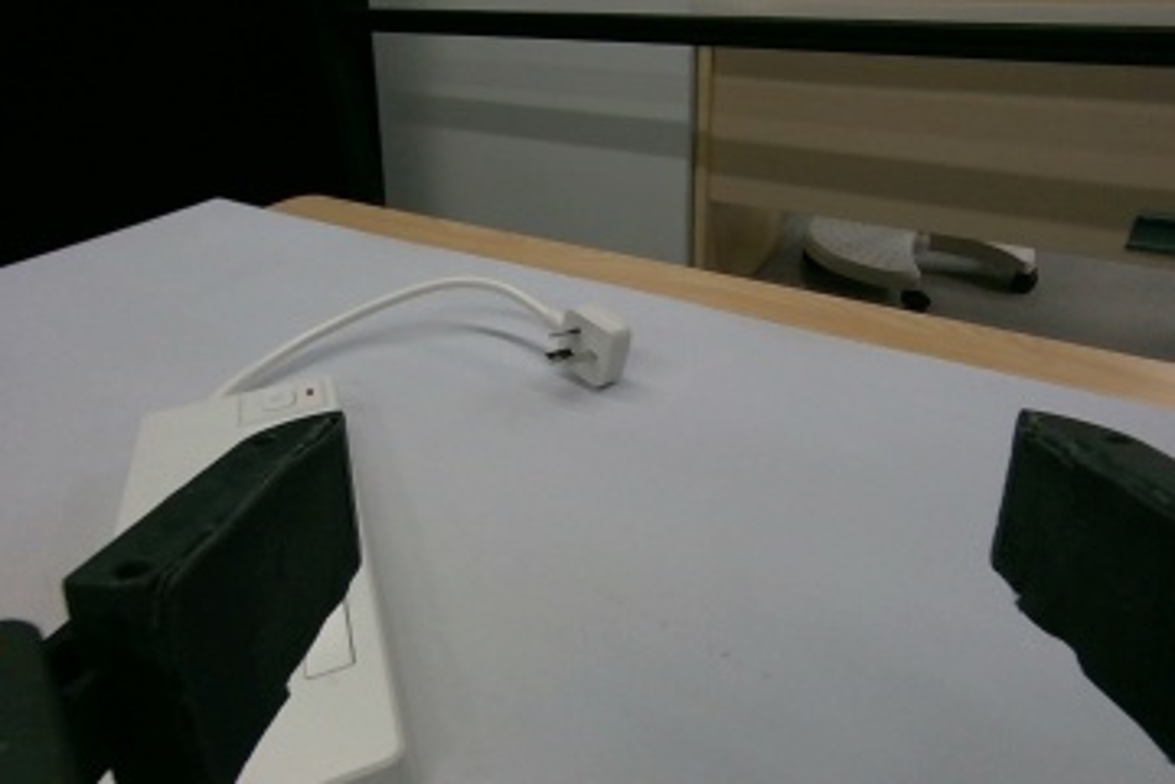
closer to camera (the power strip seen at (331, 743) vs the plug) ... The power strip.
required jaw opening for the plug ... 3.7 cm.
